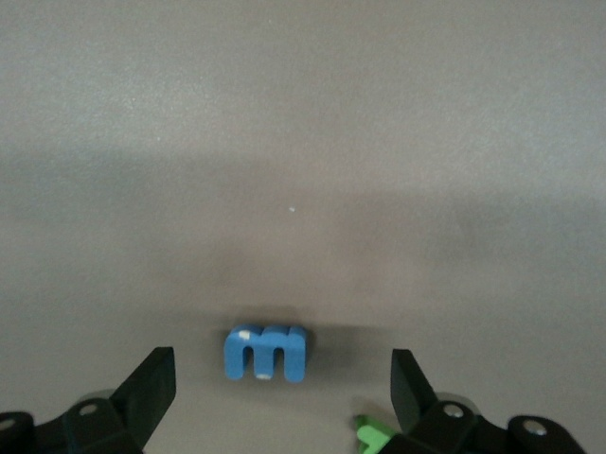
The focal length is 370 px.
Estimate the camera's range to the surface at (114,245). 164 millimeters.
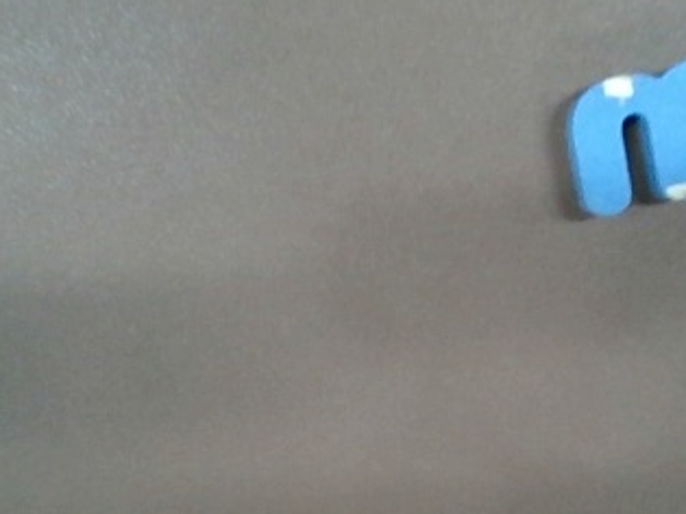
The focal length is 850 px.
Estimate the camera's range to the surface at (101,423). 170 millimeters.
